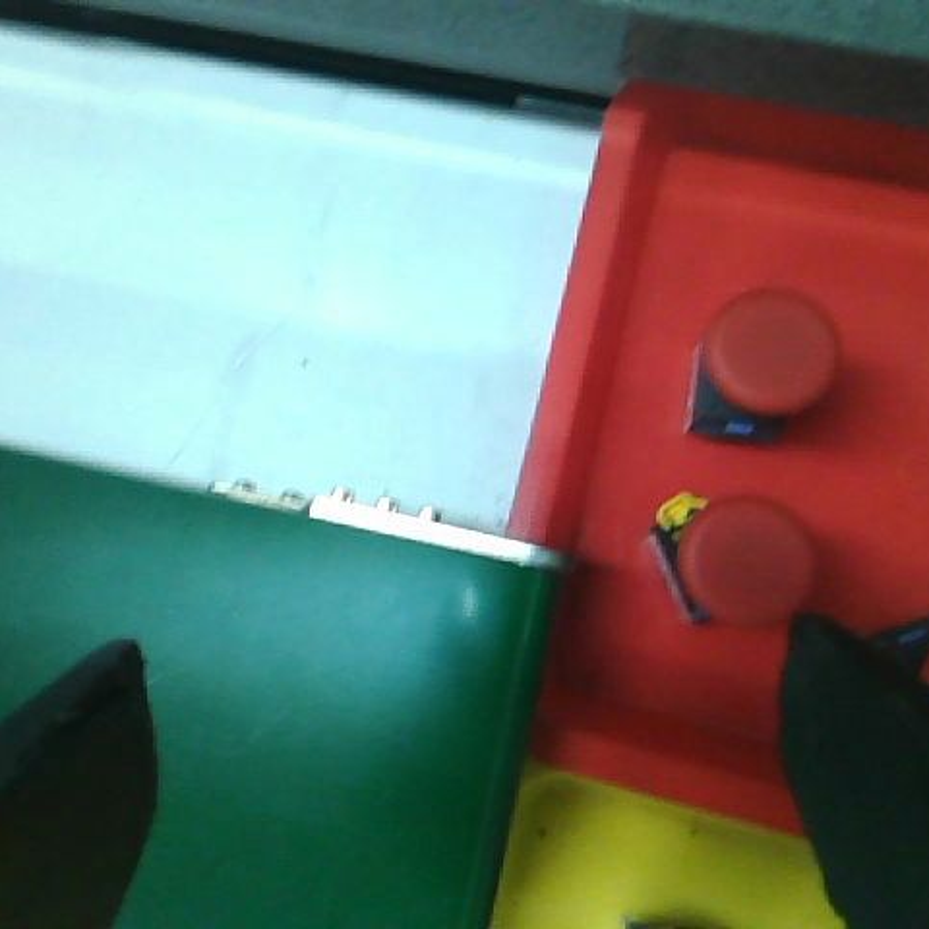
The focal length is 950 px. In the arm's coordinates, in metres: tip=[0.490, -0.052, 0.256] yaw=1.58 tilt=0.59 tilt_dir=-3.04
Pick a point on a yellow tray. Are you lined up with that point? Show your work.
Yellow tray: at (657, 852)
Going straight down, the gripper lands at: (513, 681)
Offset right in the image ≈ 0.044 m
Offset up in the image ≈ -0.058 m
Image right, in the arm's axes = (cos(yaw), sin(yaw)) = (cos(1.58), sin(1.58)) = (-0.009, 1.000)
Image up, in the arm's axes = (-sin(yaw), cos(yaw)) = (-1.000, -0.009)
Move = offset right × image right + offset up × image up = 0.044 × (-0.009, 1.000) + (-0.058) × (-1.000, -0.009) = (0.058, 0.045) m
Target = tip + move = (0.490, -0.052) + (0.058, 0.045) = (0.548, -0.007) m
Length of the move = √(0.058² + 0.045²) = 0.073 m
Lined up (within 0.02 m)? 0.073 ≥ 0.02, so no
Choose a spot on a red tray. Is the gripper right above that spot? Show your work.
Red tray: at (928, 233)
Going straight down, the gripper lands at: (513, 681)
Offset right in the image ≈ 0.153 m
Offset up in the image ≈ 0.155 m
Image right, in the arm's axes = (cos(yaw), sin(yaw)) = (cos(1.58), sin(1.58)) = (-0.009, 1.000)
Image up, in the arm's axes = (-sin(yaw), cos(yaw)) = (-1.000, -0.009)
Move = offset right × image right + offset up × image up = 0.153 × (-0.009, 1.000) + 0.155 × (-1.000, -0.009) = (-0.156, 0.152) m
Target = tip + move = (0.490, -0.052) + (-0.156, 0.152) = (0.334, 0.100) m
Length of the move = √((-0.156)² + 0.152²) = 0.218 m
Lined up (within 0.02 m)? 0.218 ≥ 0.02, so no
